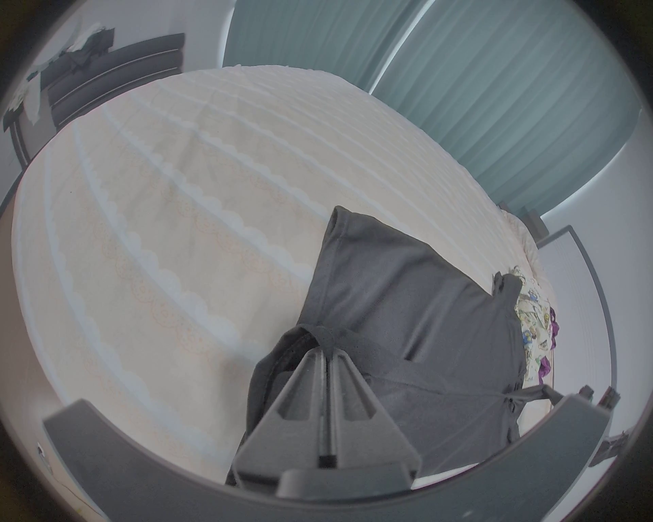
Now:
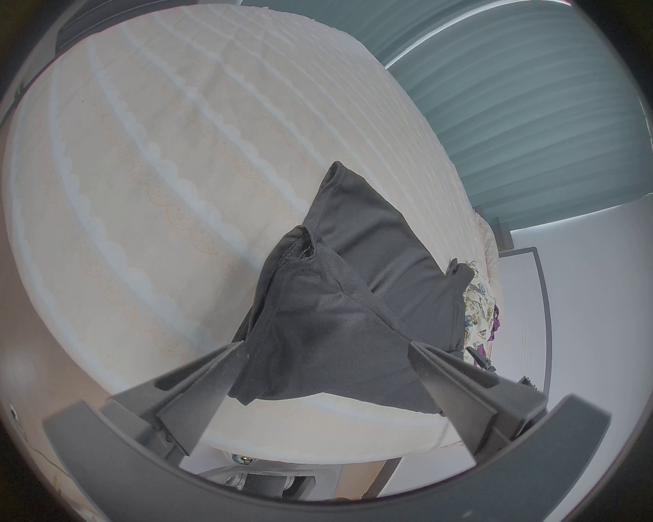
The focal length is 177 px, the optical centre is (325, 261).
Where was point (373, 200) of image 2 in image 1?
[391, 239]
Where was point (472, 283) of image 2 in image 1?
[522, 293]
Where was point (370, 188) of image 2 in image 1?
[383, 226]
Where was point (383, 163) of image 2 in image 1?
[393, 191]
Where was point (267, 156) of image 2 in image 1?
[254, 222]
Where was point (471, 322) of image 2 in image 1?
[530, 337]
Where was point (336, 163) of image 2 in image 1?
[336, 209]
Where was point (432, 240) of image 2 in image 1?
[468, 260]
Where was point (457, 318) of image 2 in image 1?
[515, 340]
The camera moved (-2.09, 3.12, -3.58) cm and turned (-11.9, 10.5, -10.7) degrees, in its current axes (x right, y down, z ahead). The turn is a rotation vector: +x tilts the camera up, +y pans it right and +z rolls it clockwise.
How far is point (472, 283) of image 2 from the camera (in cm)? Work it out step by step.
Same point in image 1: (522, 293)
Lens distortion: too large to triangulate
Estimated depth: about 48.0 cm
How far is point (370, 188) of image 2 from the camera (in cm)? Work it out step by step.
Same point in image 1: (383, 226)
Lens distortion: small
Corrected for the turn = (383, 226) rotated by (11.9, -10.5, 10.7) degrees = (360, 197)
Disparity in x = 360 - 370 = -10 px
Pixels from centre = 360 - 325 = 35 px
Depth = (focal length * move right - pixels from centre * move ahead) / disparity = (177 * (-2.09) - 35 * (-3.58)) / (-10) = (-369.93 - (-125.3)) / (-10) = -244.63 / (-10) = 24.5 cm
